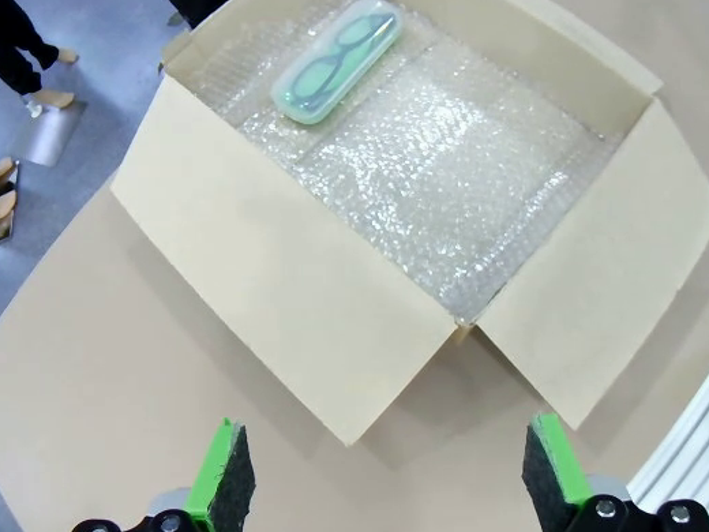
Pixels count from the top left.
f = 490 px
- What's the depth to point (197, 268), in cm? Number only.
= 40.1
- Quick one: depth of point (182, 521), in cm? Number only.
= 9.2
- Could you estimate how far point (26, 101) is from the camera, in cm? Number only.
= 172.8
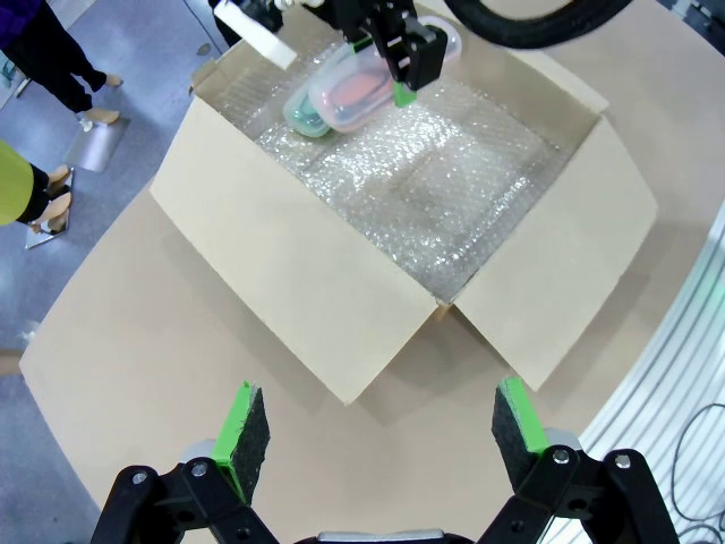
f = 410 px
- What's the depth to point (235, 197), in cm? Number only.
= 38.4
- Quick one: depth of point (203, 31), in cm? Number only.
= 173.4
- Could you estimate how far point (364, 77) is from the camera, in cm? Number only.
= 35.6
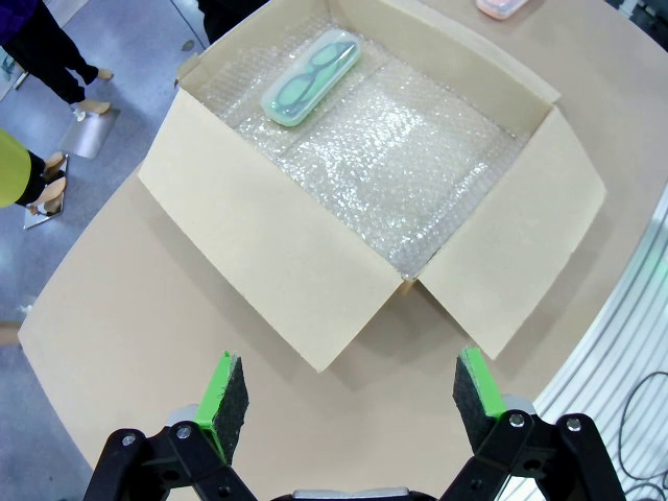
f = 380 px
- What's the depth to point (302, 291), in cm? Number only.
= 35.5
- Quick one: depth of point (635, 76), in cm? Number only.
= 43.8
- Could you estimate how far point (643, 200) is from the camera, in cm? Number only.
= 39.8
